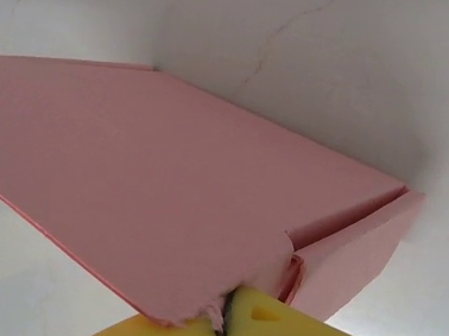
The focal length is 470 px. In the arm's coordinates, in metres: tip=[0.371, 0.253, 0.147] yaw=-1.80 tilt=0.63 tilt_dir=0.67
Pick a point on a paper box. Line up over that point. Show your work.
Paper box: pixel (151, 184)
Where the gripper would land: (263, 284)
Gap right in the image ≈ -0.031 m
Gap up in the image ≈ 0.022 m
Image right, in the arm's axes = (cos(yaw), sin(yaw)) = (cos(-1.80), sin(-1.80)) = (-0.227, -0.974)
Image up, in the arm's axes = (-sin(yaw), cos(yaw)) = (0.974, -0.227)
Move = gap right · image right + gap up · image up = -0.031 · (-0.227, -0.974) + 0.022 · (0.974, -0.227) = (0.028, 0.025) m
New position = tip + move = (0.371, 0.253) + (0.028, 0.025) = (0.399, 0.278) m
Distance to move = √(0.028² + 0.025²) = 0.038 m
Lined up before moving (within 0.02 m)? 0.038 ≥ 0.02, so no
